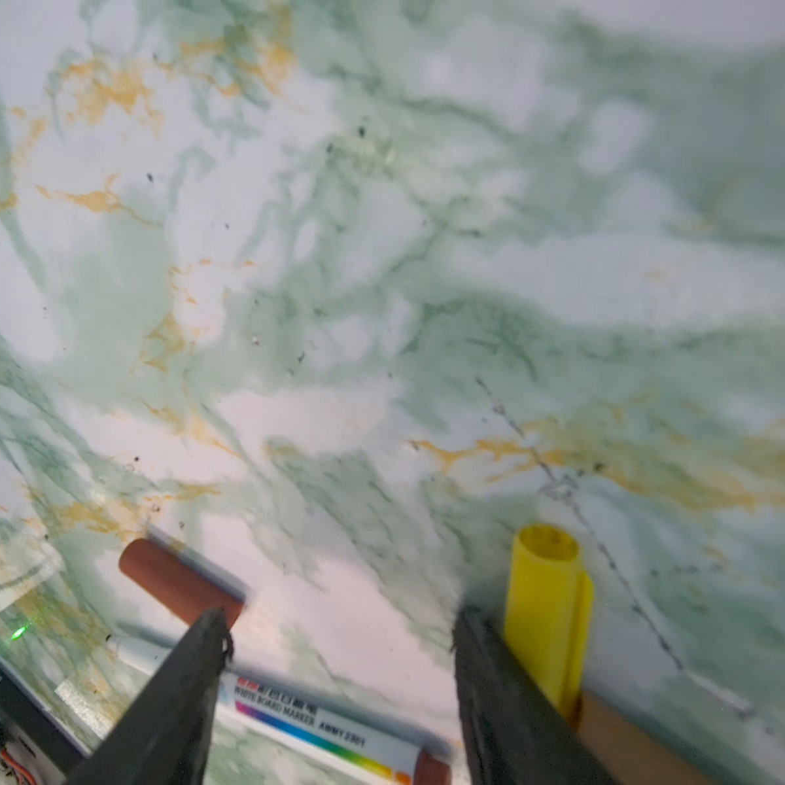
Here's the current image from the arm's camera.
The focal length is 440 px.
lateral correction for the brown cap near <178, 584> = Left.
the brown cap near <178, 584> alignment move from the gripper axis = Left 0.046 m, down 0.021 m.
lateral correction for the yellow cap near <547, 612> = Right.
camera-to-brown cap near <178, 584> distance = 0.130 m.
